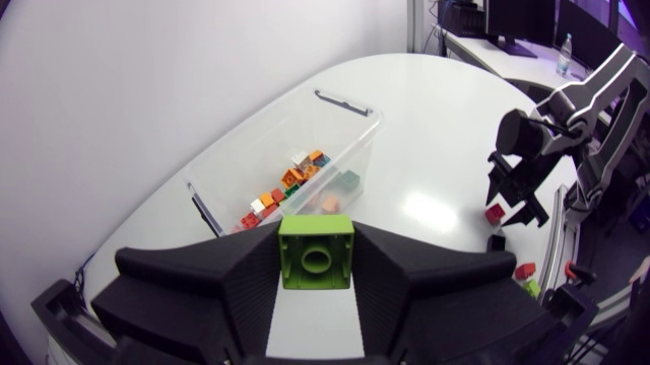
Does the point at (289,306) lie farther from the camera than the point at (369,186)?
a: Yes
b: No

b

Does the point at (503,95) lie farther from the camera than the point at (447,40)?
a: No
b: Yes

a

Does the point at (392,8) lie farther from the camera than the point at (328,275)?
a: Yes
b: No

a

What is the distance between the camera and the point at (294,187)?
a: 170 mm
b: 441 mm
c: 274 mm
d: 710 mm

b

Let me check the distance from the point at (294,187) to the point at (369,186).
a: 80 mm
b: 544 mm
c: 152 mm
d: 287 mm

c

